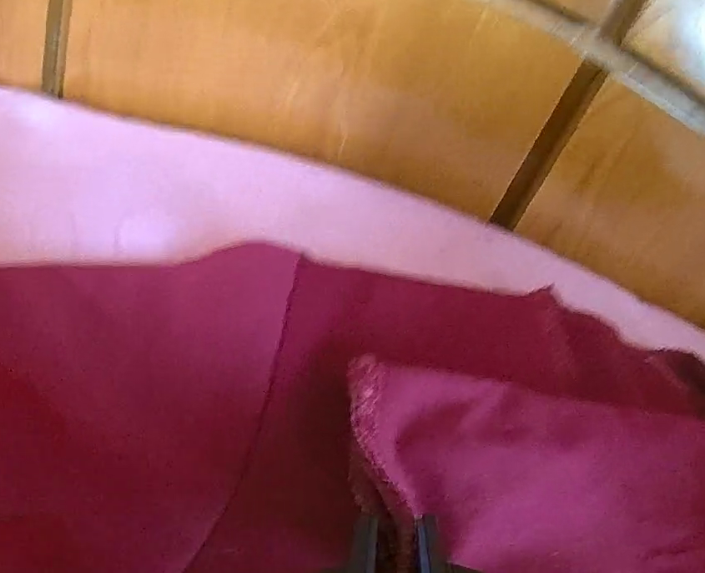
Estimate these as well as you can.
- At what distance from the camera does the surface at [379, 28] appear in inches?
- 13 in
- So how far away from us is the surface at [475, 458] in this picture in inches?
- 6 in
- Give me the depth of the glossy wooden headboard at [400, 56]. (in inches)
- 13 in
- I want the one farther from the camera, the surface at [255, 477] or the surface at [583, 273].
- The surface at [583, 273]
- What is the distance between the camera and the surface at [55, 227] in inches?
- 9 in
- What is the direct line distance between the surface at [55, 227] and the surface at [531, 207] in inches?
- 13 in
